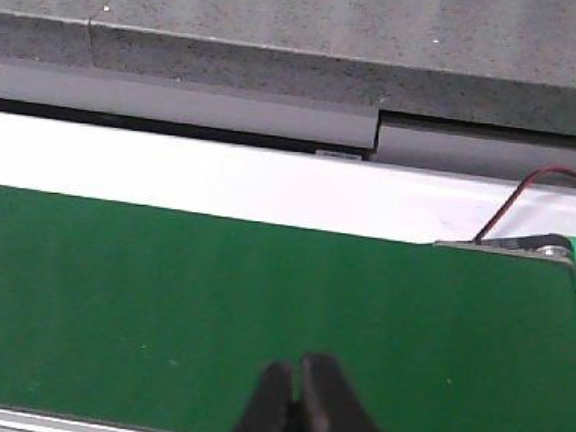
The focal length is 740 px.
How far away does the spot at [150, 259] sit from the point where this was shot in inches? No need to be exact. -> around 16 inches
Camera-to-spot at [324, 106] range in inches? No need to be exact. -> around 23 inches
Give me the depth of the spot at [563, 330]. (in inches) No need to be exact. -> around 15 inches
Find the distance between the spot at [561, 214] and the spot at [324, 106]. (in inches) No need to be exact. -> around 8 inches
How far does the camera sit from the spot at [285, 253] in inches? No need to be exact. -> around 16 inches
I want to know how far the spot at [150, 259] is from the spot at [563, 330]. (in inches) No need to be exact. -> around 8 inches
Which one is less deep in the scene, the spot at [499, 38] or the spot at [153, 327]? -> the spot at [153, 327]
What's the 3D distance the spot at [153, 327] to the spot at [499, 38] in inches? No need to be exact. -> around 15 inches
